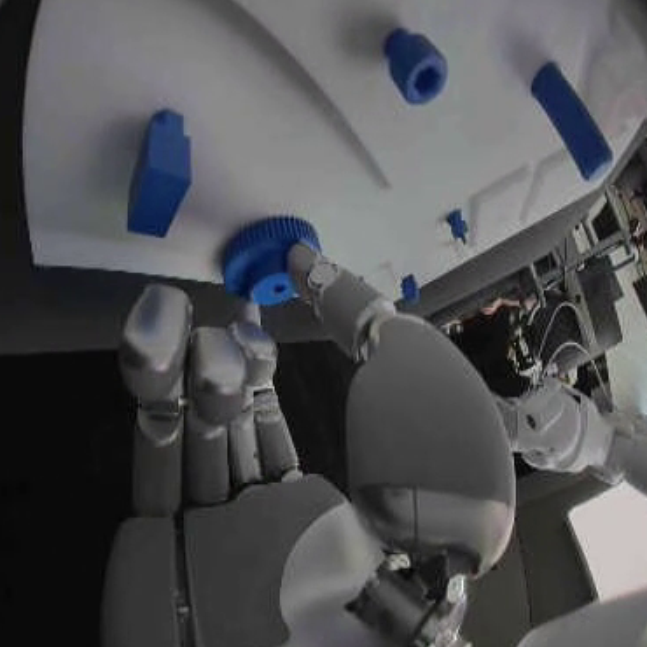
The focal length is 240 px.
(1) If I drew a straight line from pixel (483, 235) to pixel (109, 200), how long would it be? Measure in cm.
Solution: ~28.9cm
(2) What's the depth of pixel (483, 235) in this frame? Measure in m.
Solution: ~0.210m
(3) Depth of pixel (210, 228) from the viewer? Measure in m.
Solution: ~0.104m
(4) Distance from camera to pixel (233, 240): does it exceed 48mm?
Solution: yes
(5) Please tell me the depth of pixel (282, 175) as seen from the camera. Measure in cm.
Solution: ~9.4cm
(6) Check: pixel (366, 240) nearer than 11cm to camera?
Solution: no
